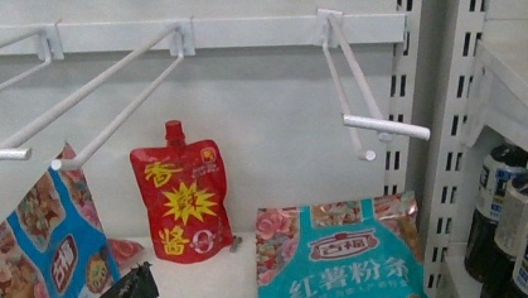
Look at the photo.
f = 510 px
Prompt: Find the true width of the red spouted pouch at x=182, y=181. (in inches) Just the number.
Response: 3.7

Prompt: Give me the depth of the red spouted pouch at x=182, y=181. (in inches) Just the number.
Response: 22.1

